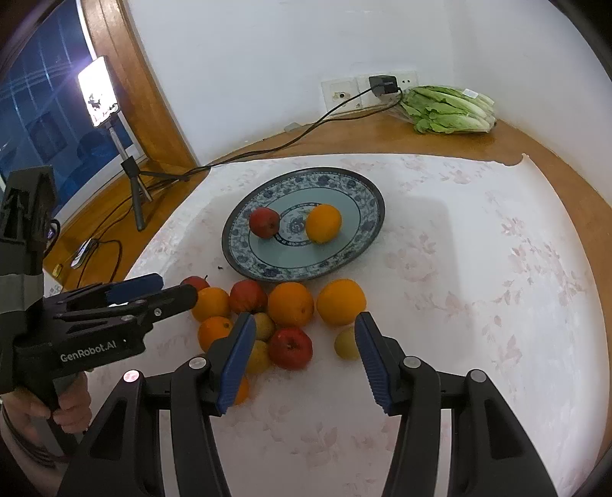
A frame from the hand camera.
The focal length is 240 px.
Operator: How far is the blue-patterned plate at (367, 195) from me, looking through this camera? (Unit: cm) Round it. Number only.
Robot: 24
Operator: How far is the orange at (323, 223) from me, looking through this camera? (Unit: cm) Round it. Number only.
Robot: 21
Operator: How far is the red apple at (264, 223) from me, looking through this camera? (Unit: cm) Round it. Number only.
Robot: 23
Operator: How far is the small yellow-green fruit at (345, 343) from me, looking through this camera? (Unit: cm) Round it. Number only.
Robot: 15
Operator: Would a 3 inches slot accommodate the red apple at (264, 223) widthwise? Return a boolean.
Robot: true
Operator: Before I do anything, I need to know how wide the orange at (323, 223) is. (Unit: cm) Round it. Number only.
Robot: 3
